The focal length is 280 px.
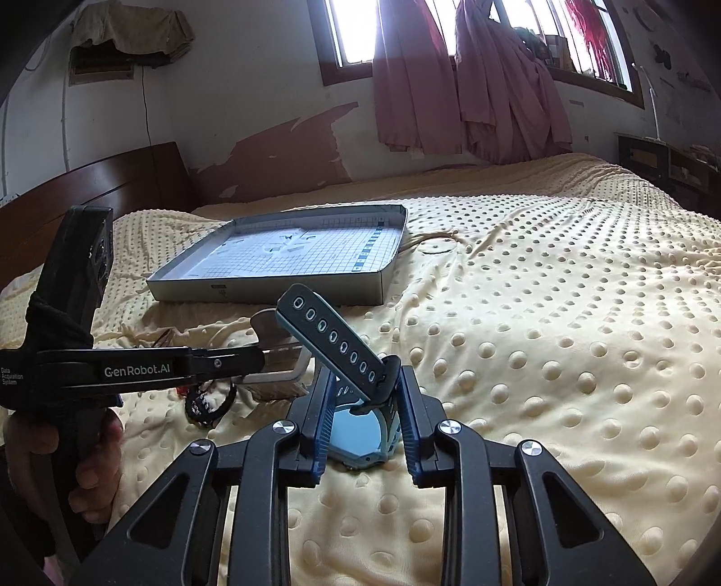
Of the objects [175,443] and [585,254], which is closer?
[175,443]

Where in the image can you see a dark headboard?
[89, 194]

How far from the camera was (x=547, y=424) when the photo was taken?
0.097 m

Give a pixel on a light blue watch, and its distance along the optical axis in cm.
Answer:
(356, 428), 14.0 cm

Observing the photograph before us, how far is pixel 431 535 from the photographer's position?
76 mm

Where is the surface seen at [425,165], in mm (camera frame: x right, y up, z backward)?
(271, 597, -1063)

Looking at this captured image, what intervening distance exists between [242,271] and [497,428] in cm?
34.5

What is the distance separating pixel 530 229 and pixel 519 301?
0.181 metres

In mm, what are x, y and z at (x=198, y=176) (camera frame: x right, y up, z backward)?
(-891, 697, -1208)

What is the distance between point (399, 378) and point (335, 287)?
0.475 ft

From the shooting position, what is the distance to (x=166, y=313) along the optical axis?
1.013ft

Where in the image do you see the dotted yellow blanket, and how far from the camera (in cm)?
(563,338), 12.5 cm

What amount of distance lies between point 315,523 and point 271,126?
1401 mm

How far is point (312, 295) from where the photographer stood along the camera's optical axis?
94 mm

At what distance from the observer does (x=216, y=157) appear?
45.33 inches

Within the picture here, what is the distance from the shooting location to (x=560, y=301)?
18.9 centimetres

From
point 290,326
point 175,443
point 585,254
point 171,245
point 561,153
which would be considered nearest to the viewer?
point 290,326

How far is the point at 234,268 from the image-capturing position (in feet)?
1.184

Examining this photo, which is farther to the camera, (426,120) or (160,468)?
(426,120)

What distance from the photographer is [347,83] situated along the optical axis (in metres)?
0.918
